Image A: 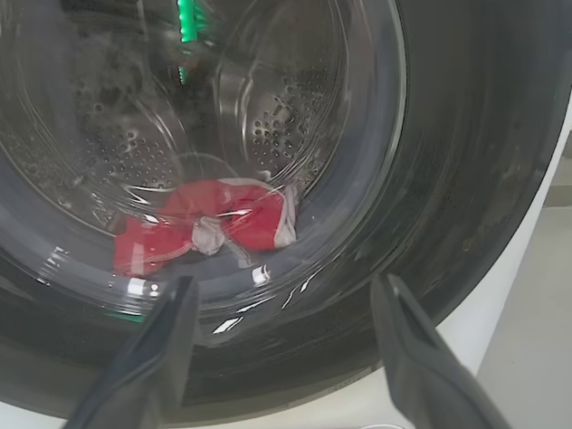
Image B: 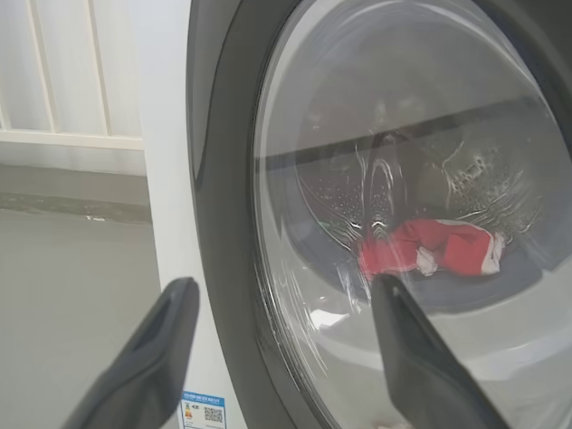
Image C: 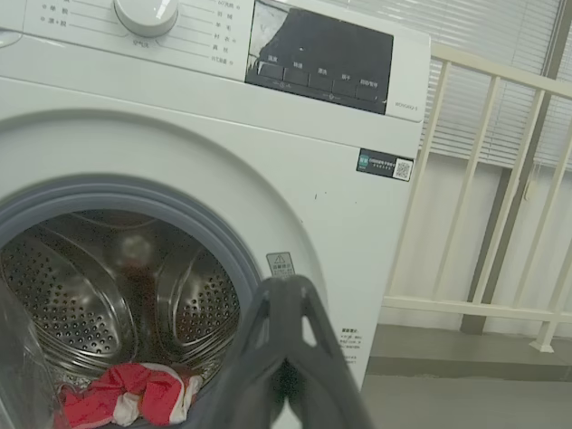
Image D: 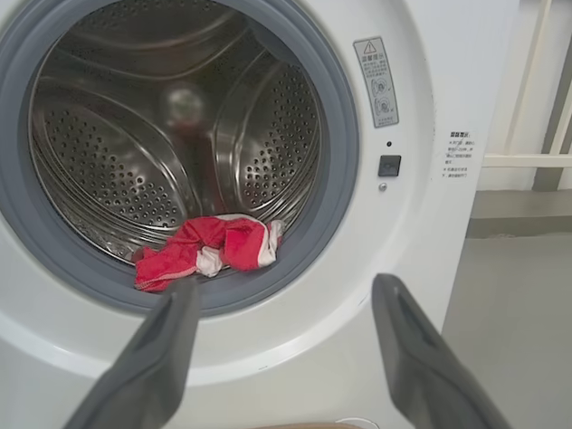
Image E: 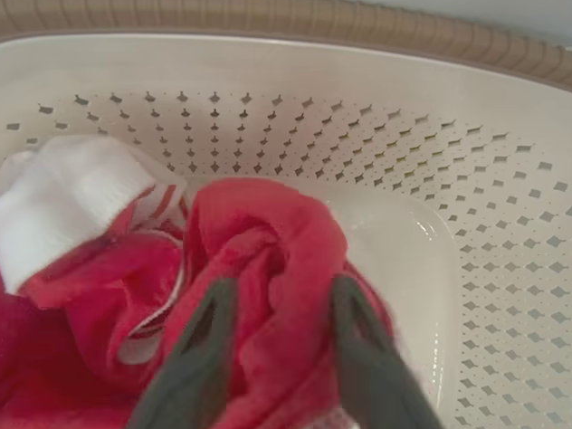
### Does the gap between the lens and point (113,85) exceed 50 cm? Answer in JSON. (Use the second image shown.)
{"estimate": true}

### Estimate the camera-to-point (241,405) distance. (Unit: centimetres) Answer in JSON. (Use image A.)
{"estimate_cm": 34.1}

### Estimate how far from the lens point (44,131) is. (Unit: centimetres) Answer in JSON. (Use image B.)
{"estimate_cm": 123.2}

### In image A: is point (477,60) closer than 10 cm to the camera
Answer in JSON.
{"estimate": false}

